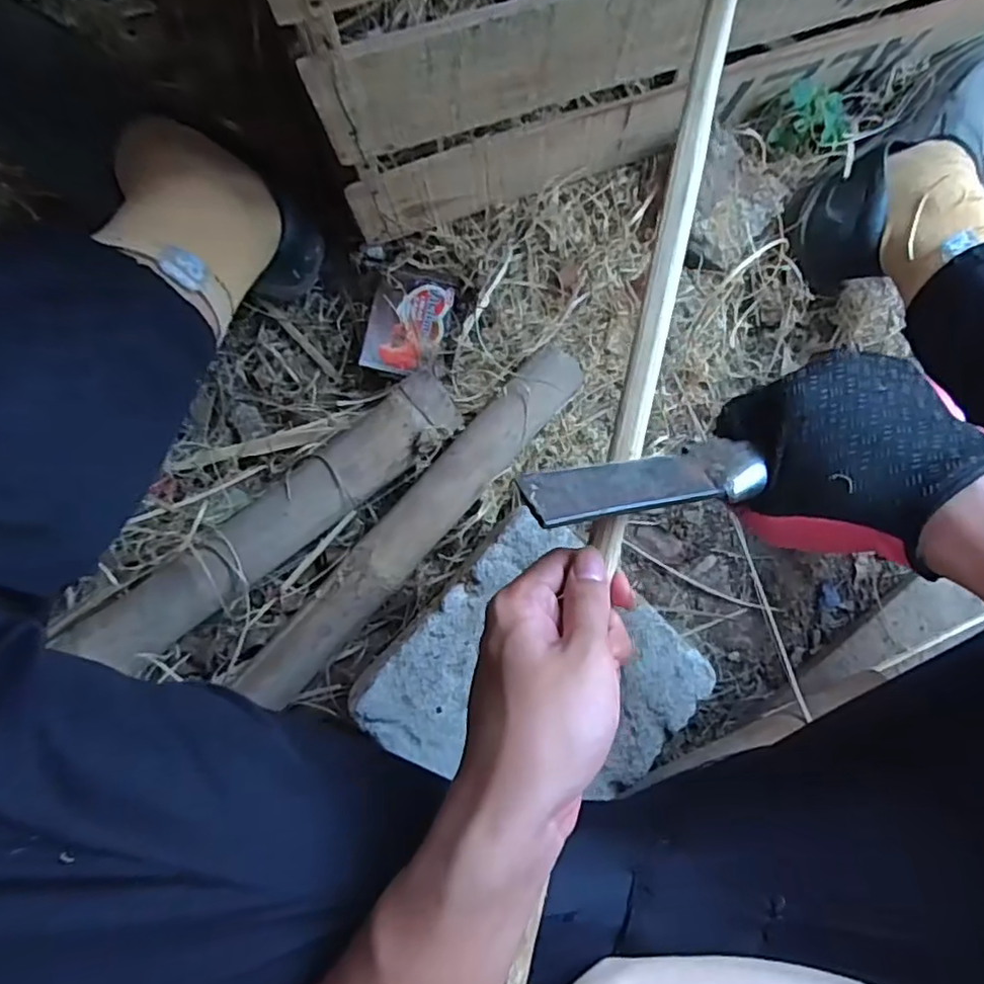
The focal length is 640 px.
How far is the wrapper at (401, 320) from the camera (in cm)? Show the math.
Opposite edges: (420, 277), (392, 374)
True size ≈ 8.5 cm
Apparent size = √((420 - 392)² + (374 - 277)²) = 101 px
Depth = focal length · true size / apparent size = 640 · 8.5 / 101 = 53.9 cm
